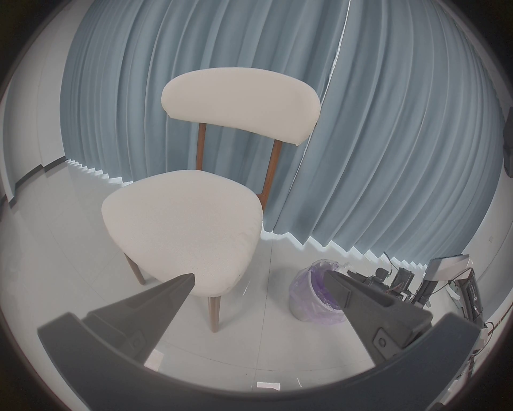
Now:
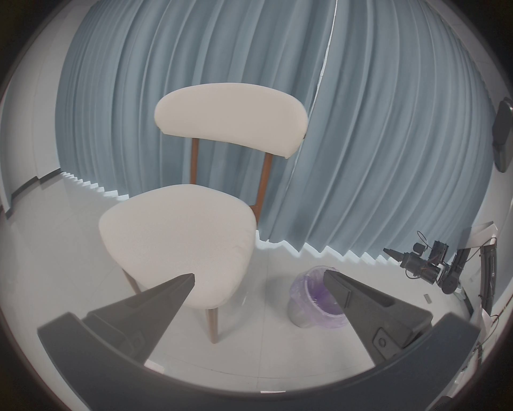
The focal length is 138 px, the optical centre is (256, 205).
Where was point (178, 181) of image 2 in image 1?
[184, 167]
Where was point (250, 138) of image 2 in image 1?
[260, 124]
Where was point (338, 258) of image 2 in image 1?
[341, 253]
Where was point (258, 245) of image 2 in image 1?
[262, 236]
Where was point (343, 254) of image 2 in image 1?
[347, 249]
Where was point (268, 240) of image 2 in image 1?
[272, 231]
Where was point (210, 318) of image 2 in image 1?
[211, 306]
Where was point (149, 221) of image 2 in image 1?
[153, 205]
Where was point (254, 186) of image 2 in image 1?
[261, 176]
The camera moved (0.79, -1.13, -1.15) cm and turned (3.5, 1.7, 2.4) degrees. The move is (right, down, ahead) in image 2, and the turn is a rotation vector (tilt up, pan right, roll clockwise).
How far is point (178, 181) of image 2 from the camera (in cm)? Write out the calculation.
Match in image 1: (184, 167)
Lens distortion: too large to triangulate
Estimated depth: about 81.9 cm
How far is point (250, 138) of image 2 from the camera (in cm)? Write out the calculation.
Match in image 1: (260, 124)
Lens distortion: too large to triangulate
Estimated depth: about 37.4 cm
